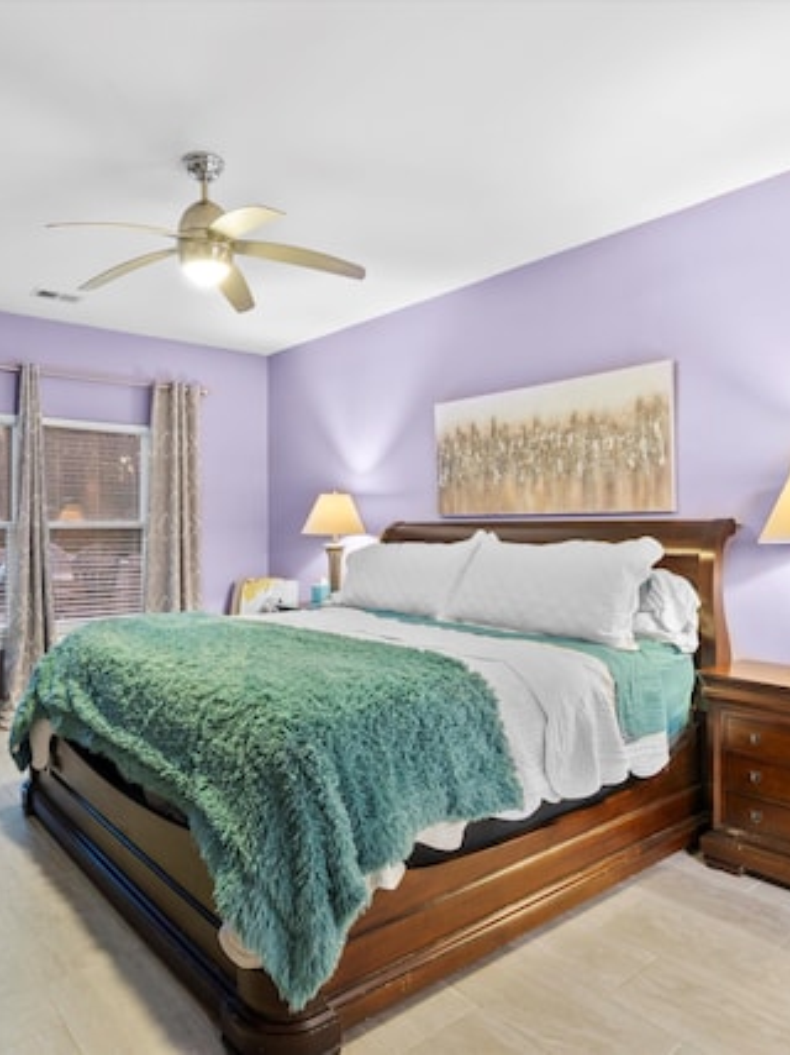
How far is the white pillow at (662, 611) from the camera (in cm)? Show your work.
Edges: (666, 569), (666, 645)
Actual span ≈ 30.2 cm
Apparent span = 645 - 569 = 76 px
Focal length ≈ 750 px
Depth = focal length × actual span / apparent span = 750 × 30.2 / 76 = 298.0 cm
